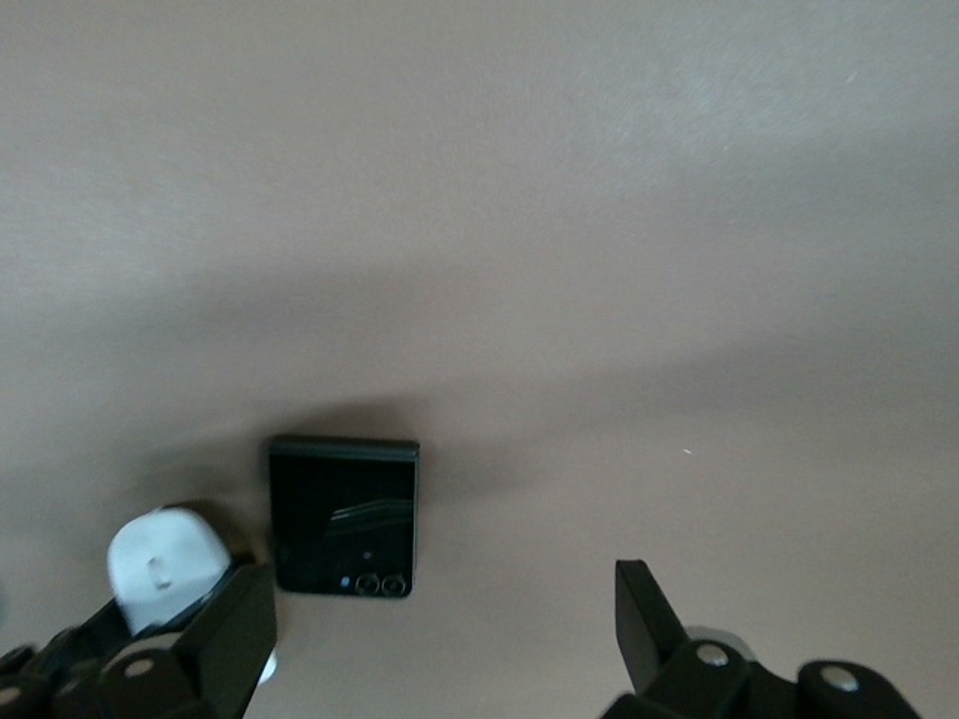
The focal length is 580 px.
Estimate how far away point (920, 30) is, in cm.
24.0
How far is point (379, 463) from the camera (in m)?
0.273
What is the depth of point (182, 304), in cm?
26.8
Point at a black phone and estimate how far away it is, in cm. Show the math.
Location: (340, 493)
Edges: (272, 514), (416, 519)
Apparent size = sqrt((416 - 272)^2 + (519 - 514)^2) = 144 px
Actual size: about 7.0 cm
Depth = focal length * actual size / apparent size = 580 * 7.0 / 144 = 28.2 cm
